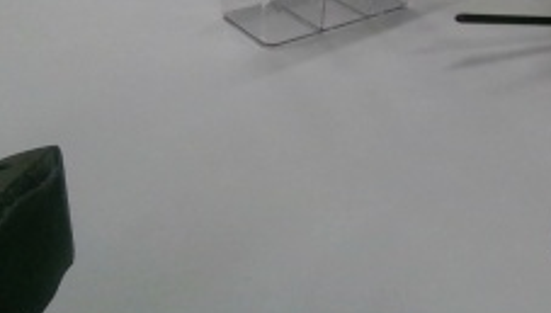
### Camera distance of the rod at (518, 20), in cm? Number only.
34.5

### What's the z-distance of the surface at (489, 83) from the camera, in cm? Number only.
30.4

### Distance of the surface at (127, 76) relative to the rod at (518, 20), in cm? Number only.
25.2

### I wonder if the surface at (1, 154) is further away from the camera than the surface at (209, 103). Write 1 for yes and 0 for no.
0

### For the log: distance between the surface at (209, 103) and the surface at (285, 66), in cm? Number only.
5.7

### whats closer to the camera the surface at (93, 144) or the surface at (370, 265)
surface at (370, 265)

